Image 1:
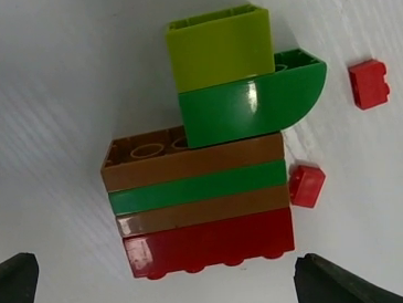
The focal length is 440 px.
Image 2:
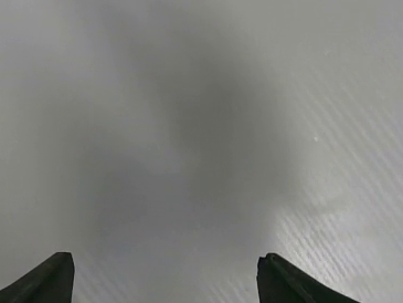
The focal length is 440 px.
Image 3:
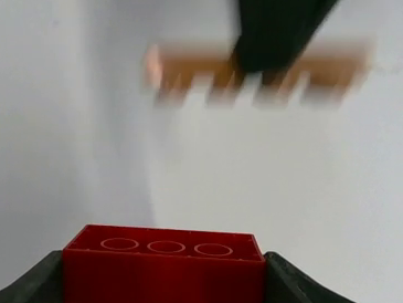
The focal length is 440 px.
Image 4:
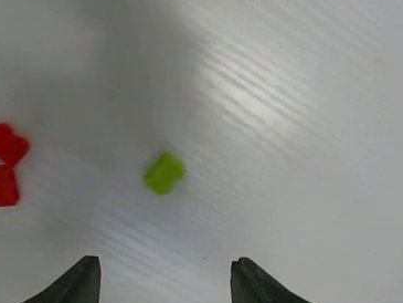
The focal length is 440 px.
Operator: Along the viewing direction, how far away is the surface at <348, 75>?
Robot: 18.2 centimetres from the camera.
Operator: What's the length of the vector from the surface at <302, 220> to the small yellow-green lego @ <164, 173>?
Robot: Around 6.8 centimetres.
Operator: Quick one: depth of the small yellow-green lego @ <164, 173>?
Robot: It's about 18.0 centimetres away.
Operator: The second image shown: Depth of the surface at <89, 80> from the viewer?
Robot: Its depth is about 23.3 centimetres.
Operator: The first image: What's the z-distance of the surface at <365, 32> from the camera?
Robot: Somewhere near 16.8 centimetres.
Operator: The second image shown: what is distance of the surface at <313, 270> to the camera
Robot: 22.9 centimetres, roughly.
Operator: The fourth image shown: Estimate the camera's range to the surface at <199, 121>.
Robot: Its depth is about 17.9 centimetres.
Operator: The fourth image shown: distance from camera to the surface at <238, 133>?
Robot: That's 18.3 centimetres.
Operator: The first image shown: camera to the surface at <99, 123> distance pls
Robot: The camera is 17.4 centimetres from the surface at <99, 123>.
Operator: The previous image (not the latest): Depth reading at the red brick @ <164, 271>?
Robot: It's roughly 13.0 centimetres from the lens.
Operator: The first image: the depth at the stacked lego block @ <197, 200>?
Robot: 15.4 centimetres.
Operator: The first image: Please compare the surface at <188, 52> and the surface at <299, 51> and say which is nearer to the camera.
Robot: The surface at <188, 52> is closer to the camera.
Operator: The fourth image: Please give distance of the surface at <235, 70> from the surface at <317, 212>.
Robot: Straight line: 7.6 centimetres.
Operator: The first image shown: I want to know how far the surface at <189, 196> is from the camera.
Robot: The camera is 15.3 centimetres from the surface at <189, 196>.
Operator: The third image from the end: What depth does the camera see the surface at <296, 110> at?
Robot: 22.8 centimetres or so.
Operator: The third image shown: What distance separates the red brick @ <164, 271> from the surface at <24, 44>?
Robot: My estimate is 25.5 centimetres.
